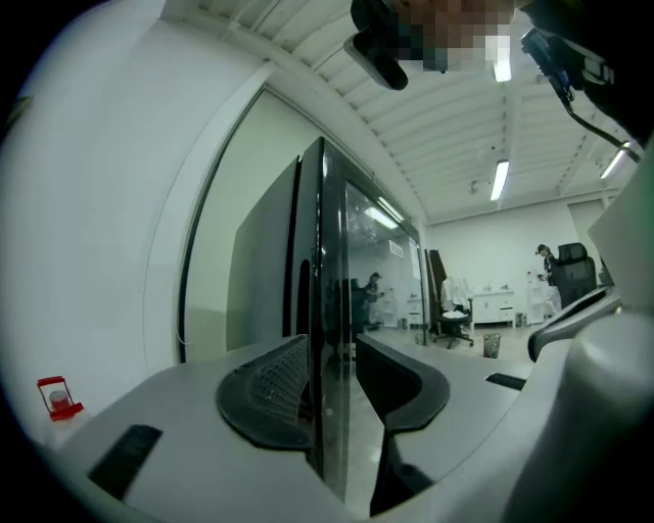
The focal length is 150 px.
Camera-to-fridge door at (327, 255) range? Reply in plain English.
The camera is separated from the fridge door at (327, 255) by 0.4 feet.
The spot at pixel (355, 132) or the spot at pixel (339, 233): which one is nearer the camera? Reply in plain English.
Of the spot at pixel (355, 132) and the spot at pixel (339, 233), the shallower in depth is the spot at pixel (339, 233).
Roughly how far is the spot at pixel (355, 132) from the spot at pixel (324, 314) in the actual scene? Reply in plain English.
The vector from the spot at pixel (355, 132) to the spot at pixel (324, 314) has a length of 7.3 feet.
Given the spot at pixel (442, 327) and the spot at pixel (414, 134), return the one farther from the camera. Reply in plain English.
Of the pair the spot at pixel (442, 327) and the spot at pixel (414, 134), the one farther out is the spot at pixel (442, 327).
